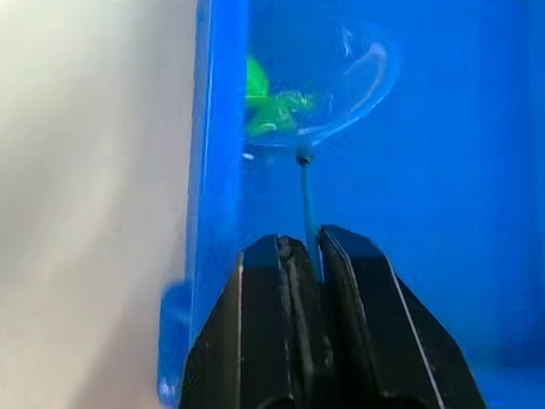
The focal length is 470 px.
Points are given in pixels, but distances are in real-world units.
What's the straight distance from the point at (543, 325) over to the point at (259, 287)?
21.3 cm
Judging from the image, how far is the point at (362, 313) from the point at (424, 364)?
1.0 cm
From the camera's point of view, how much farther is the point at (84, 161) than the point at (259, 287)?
9.4 cm
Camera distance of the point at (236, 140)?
10.8 cm
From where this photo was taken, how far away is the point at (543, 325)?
22.7 cm
